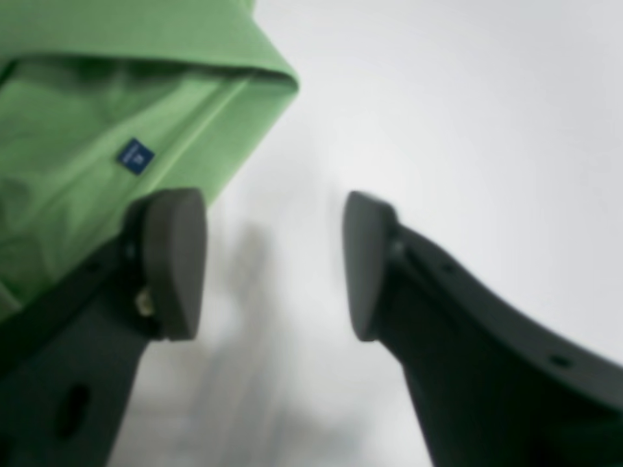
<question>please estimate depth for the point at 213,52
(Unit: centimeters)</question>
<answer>15.1cm</answer>
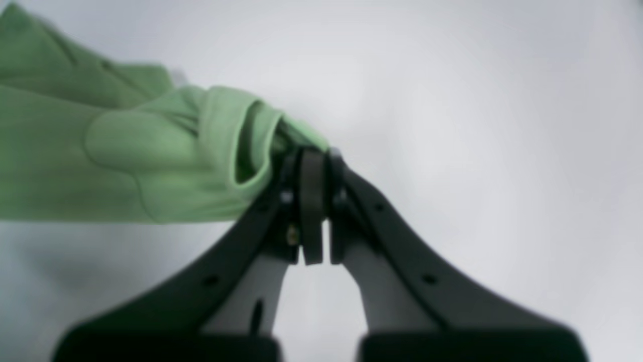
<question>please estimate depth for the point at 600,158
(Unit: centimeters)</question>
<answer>25.8cm</answer>
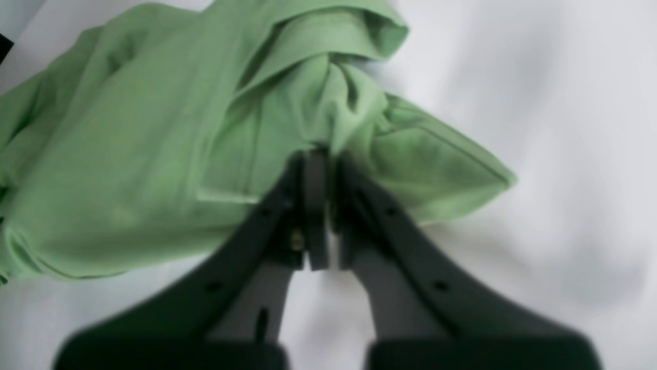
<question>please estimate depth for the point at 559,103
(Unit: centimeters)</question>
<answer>12.4cm</answer>
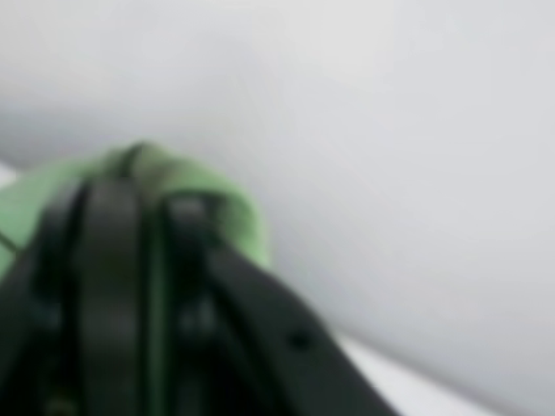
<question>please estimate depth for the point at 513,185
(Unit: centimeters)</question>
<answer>61.3cm</answer>
